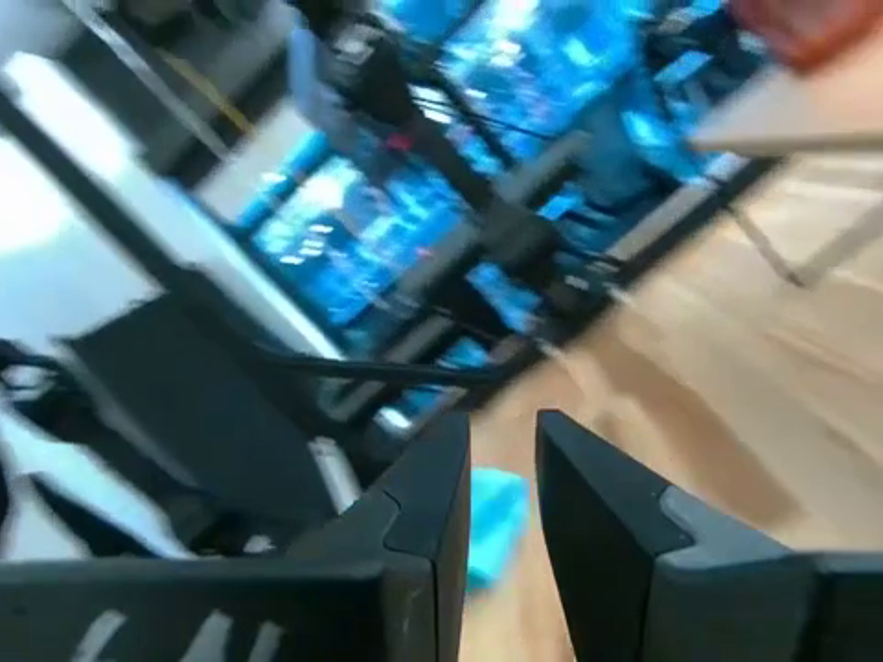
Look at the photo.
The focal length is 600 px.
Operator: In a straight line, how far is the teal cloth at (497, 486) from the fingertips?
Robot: Something like 43.4 cm.
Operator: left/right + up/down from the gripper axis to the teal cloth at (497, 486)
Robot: It's 2.7 cm to the right and 25.4 cm down in the gripper's frame.
